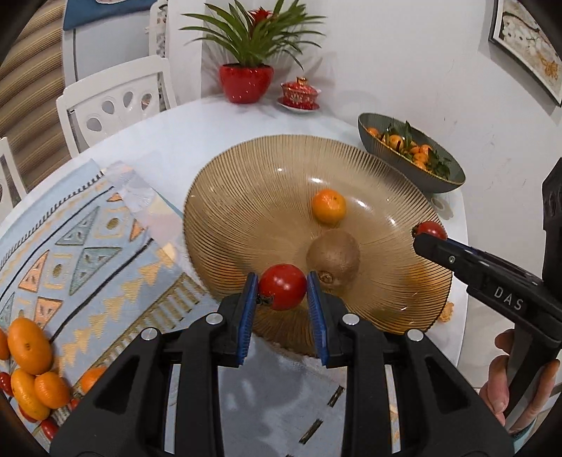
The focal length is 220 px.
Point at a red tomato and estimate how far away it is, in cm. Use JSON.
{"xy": [282, 287], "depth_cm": 11.4}
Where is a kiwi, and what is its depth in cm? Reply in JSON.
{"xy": [334, 258], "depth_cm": 18.9}
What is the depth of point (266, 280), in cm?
11.8
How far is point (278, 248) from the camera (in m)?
0.238
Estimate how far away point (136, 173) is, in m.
0.272
